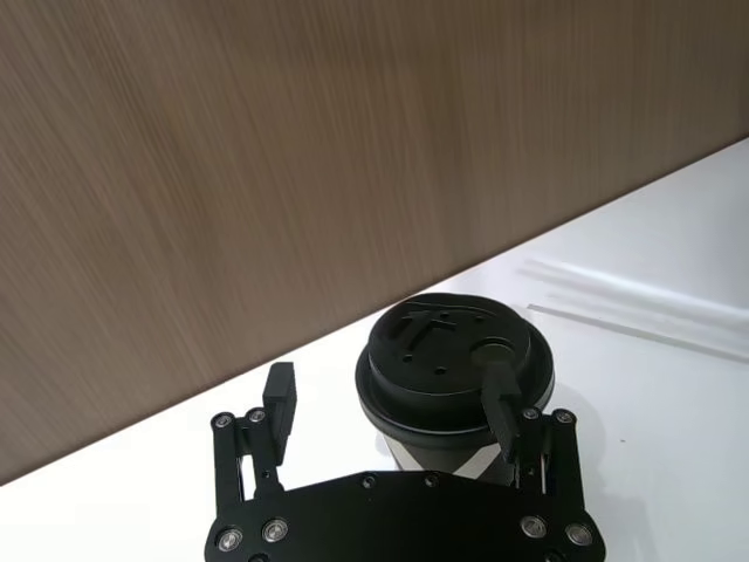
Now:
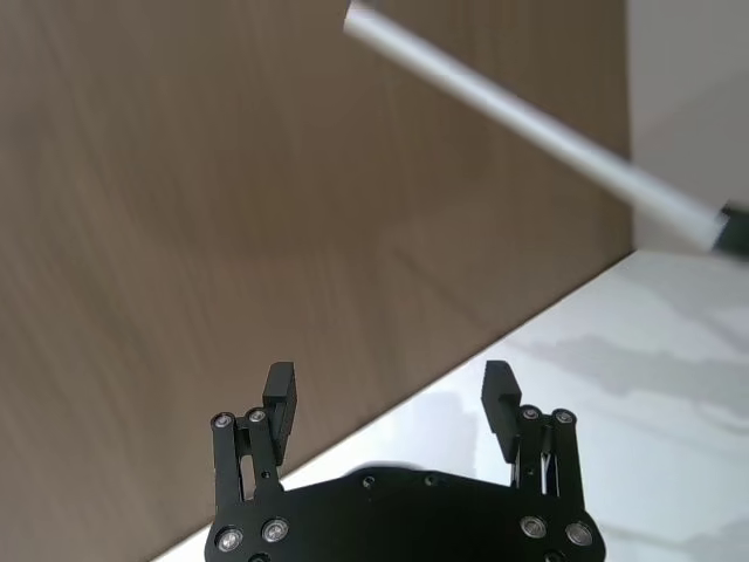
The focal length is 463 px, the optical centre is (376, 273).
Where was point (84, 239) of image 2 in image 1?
[98, 85]
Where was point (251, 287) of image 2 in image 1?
[285, 158]
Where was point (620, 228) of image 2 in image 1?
[720, 127]
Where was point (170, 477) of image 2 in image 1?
[202, 358]
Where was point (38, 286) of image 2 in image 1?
[50, 136]
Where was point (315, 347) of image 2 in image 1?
[356, 234]
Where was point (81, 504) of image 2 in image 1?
[114, 375]
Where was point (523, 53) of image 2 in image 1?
out of view
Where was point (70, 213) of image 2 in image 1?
[80, 52]
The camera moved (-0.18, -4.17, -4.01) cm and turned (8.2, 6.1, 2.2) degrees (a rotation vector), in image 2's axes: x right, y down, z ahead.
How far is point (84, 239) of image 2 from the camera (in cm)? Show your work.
Same point in image 1: (98, 85)
Lens distortion: small
Without the rotation = (98, 85) rotated by (-8.2, -6.1, -2.2) degrees = (35, 160)
Shift in y = 160 - 239 = -79 px
Pixels from centre = 160 - 273 = -113 px
Depth = (focal length * move down - pixels from centre * move ahead) / shift = (463 * (-4.17) - (-113) * (-4.01)) / (-79) = (-1930.71 - 453.13) / (-79) = -2383.84 / (-79) = 30.2 cm
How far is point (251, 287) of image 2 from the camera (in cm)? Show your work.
Same point in image 1: (285, 158)
Lens distortion: small
Without the rotation = (285, 158) rotated by (-8.2, -6.1, -2.2) degrees = (232, 229)
Shift in y = 229 - 287 = -58 px
Pixels from centre = 229 - 273 = -44 px
Depth = (focal length * move down - pixels from centre * move ahead) / shift = (463 * (-4.17) - (-44) * (-4.01)) / (-58) = (-1930.71 - 176.44) / (-58) = -2107.15 / (-58) = 36.3 cm
